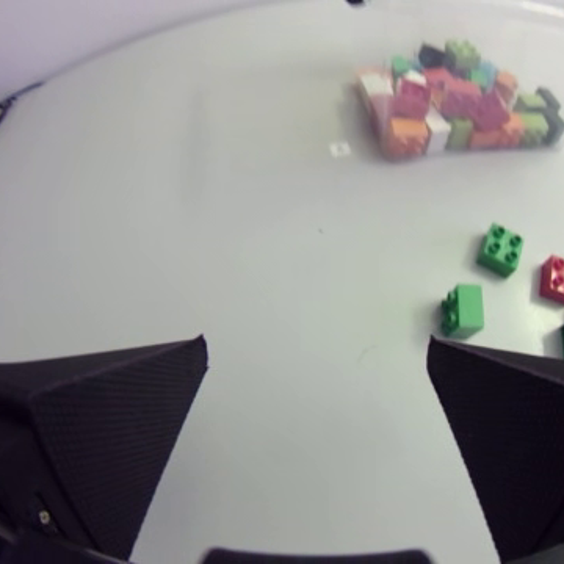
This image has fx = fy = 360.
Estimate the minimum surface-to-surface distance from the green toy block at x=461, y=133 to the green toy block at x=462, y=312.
~5.6 in
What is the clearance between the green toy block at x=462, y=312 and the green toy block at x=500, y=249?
~1.4 in
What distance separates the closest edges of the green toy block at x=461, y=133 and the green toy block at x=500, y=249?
~3.5 in
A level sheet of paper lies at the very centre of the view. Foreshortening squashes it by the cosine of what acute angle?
~23 degrees
